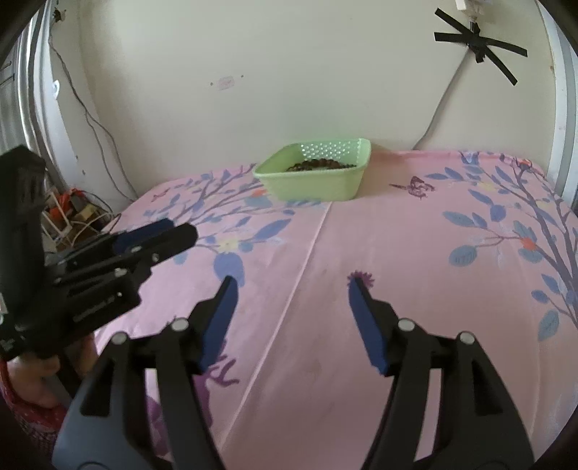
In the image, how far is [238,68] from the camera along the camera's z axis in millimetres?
360

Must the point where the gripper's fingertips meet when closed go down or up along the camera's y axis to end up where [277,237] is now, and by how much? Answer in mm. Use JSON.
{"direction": "up", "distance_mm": 25}

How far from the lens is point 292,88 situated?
0.37 m

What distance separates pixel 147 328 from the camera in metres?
0.20

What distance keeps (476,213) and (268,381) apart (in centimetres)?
30.7

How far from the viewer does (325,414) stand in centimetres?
11.2

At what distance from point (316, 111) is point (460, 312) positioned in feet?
1.32

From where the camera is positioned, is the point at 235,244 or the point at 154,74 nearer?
the point at 235,244

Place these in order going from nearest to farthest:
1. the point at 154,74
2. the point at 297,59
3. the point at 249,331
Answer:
the point at 249,331, the point at 297,59, the point at 154,74

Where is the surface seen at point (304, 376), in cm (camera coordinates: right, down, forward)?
(0.9, 11.0, 13.9)

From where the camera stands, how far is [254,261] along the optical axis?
0.25 meters

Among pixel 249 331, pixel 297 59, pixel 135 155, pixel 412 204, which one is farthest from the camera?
pixel 135 155

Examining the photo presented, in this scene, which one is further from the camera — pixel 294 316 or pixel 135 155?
pixel 135 155

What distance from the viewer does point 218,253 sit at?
0.918ft

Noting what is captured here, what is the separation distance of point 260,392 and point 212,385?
0.143 ft

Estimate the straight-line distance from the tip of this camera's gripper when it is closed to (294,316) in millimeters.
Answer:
69

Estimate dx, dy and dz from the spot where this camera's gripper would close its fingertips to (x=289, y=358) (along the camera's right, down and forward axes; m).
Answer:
(-0.004, 0.065, 0.025)

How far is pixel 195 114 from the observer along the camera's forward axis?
452 mm

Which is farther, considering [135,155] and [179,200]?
[135,155]

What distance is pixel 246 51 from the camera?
0.33 metres

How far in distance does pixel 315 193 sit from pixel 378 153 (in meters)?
0.19

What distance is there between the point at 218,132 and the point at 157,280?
0.37 meters

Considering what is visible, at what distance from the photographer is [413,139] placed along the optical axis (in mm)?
362

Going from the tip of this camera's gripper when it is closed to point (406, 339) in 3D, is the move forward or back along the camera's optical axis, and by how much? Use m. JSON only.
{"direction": "back", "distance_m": 0.062}

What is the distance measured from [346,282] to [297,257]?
0.215ft

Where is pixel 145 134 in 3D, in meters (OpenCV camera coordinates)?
(-0.445, -0.286, 0.522)

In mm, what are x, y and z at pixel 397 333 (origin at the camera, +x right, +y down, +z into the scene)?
(40, 40, 72)
